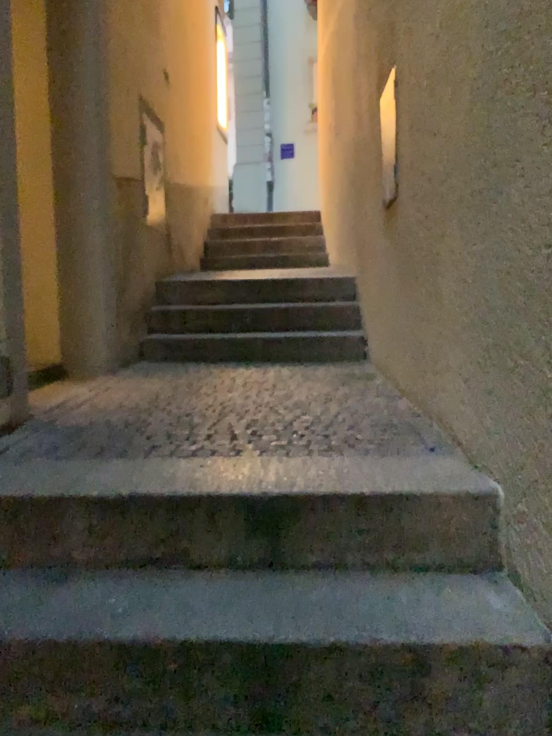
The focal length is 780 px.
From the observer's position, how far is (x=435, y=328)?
7.86 ft

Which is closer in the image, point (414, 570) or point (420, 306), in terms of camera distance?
point (414, 570)

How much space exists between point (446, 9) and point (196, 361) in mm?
2762

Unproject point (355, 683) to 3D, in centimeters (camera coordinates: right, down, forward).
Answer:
(14, 54, 136)

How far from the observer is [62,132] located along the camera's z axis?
3953 mm

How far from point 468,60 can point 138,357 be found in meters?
3.04

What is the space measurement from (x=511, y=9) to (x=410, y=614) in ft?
3.92

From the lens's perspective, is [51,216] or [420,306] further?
[51,216]

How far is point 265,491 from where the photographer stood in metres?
1.73

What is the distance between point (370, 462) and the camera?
1.99 metres

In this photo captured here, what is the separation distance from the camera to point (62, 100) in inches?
155

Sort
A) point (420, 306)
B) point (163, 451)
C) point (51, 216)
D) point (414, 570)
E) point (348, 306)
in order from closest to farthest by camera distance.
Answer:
point (414, 570) → point (163, 451) → point (420, 306) → point (51, 216) → point (348, 306)

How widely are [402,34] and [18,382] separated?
1.86m

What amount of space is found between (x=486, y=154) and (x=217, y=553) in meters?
1.06

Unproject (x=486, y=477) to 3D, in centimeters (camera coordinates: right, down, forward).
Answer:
(47, 25, 178)

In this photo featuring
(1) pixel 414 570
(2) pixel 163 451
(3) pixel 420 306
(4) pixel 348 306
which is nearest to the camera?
(1) pixel 414 570

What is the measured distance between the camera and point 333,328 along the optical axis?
4.84 metres

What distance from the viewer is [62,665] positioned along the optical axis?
1.40 m

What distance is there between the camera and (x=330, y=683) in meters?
1.37

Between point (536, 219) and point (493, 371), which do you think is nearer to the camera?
point (536, 219)

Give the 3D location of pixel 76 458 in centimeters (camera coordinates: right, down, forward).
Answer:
(-53, 24, 207)

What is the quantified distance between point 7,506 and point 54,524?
0.12 meters

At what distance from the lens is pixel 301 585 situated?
5.30 feet
